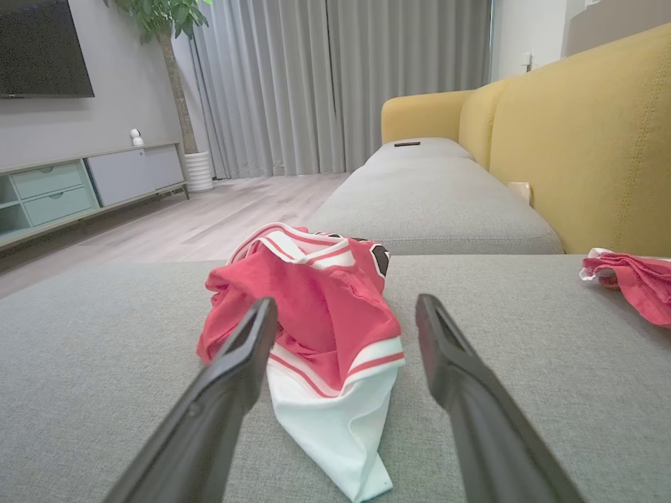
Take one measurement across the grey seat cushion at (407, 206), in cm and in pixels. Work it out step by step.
Physical size ≈ 49.4 cm
Edge pixels: (320, 207), (527, 205)
Size in pixels = √((527 − 320)² + (207 − 205)²) = 207 px
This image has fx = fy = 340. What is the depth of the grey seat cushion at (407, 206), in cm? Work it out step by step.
Depth = focal length × physical size ÷ size in pixels = 340 × 49.4 ÷ 207 = 81.1 cm
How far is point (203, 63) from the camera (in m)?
3.661
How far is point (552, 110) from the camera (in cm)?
78.9
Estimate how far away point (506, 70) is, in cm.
251.4
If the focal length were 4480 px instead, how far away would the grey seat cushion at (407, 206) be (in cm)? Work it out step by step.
Depth = focal length × physical size ÷ size in pixels = 4480 × 49.4 ÷ 207 = 1069.1 cm
